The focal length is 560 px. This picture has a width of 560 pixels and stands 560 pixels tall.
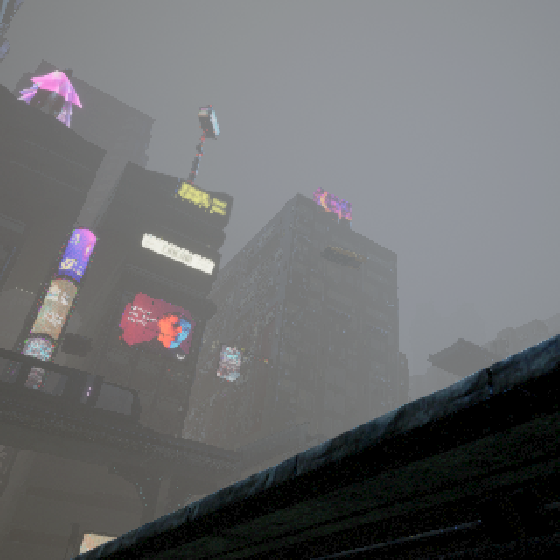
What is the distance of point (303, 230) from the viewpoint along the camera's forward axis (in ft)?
230

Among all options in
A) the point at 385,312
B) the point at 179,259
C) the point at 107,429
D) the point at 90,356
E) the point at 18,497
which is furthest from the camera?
the point at 385,312

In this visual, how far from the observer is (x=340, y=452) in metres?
2.48

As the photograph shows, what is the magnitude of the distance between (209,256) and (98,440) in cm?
2723

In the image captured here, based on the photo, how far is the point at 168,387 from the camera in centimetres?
5082

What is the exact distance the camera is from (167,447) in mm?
39526

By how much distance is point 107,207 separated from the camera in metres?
60.5

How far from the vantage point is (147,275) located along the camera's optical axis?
5830cm

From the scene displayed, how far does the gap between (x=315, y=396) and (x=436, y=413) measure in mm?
60237

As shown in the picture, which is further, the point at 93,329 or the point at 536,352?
the point at 93,329

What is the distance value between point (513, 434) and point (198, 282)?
5897cm

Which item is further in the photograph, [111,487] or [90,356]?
[90,356]

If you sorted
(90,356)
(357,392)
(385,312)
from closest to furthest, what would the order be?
1. (90,356)
2. (357,392)
3. (385,312)

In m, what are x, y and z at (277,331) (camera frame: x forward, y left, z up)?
(61.52, -0.22, -5.63)

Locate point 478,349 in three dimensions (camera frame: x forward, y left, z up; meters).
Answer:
(60.16, -22.55, -7.81)

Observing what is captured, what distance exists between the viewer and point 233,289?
79.6m

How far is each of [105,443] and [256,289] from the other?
119 feet

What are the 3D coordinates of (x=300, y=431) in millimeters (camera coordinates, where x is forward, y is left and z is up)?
(45767, -1992, -12299)

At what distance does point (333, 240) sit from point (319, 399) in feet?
78.8

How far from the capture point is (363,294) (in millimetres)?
72264

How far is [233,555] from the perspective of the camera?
16.7 feet

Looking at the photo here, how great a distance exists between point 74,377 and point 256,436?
22.6 meters

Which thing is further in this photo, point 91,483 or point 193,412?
point 193,412
